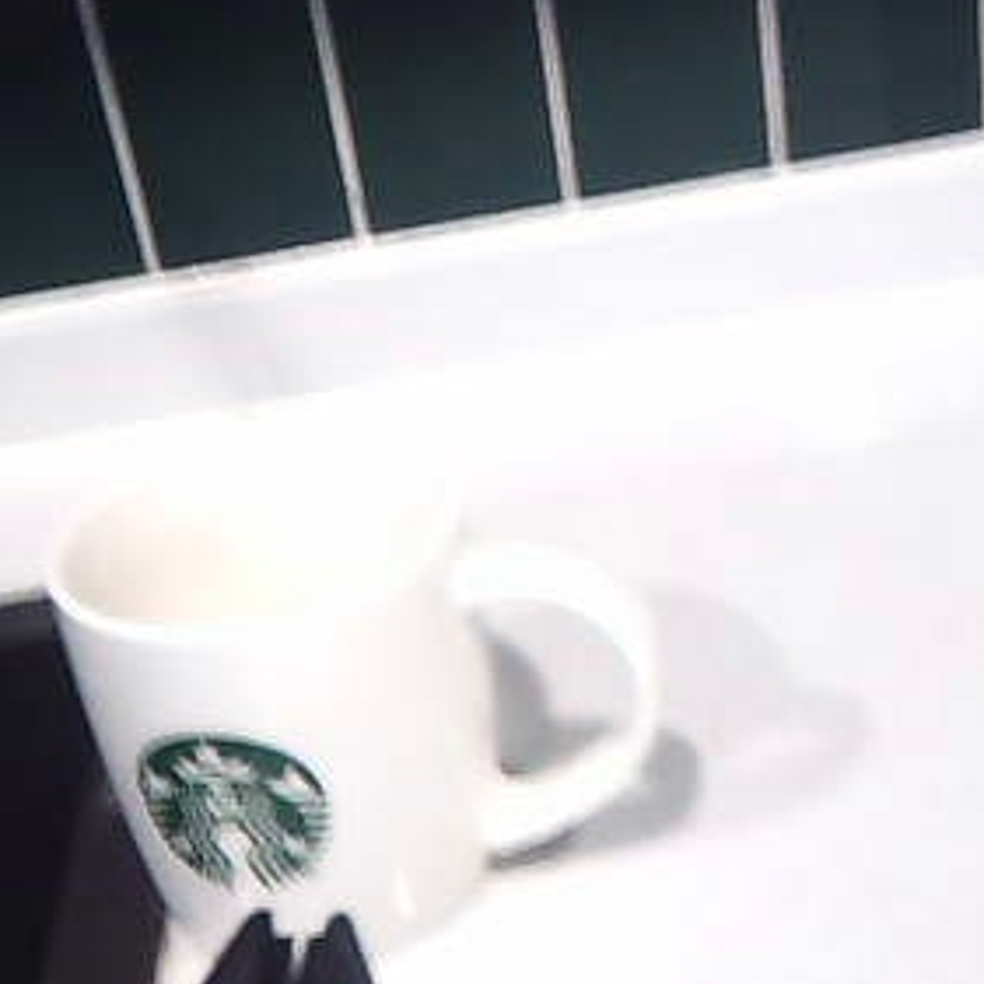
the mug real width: 10.8cm
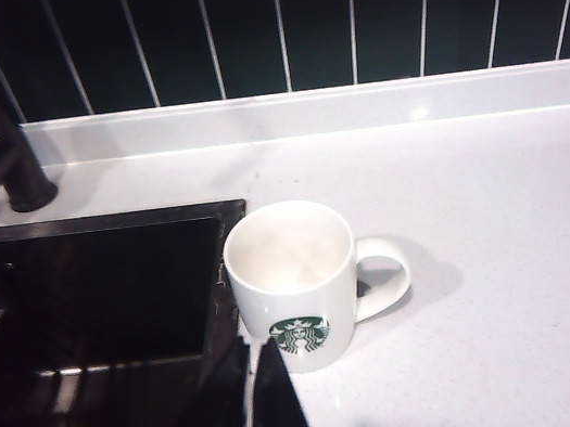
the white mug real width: 10.6cm
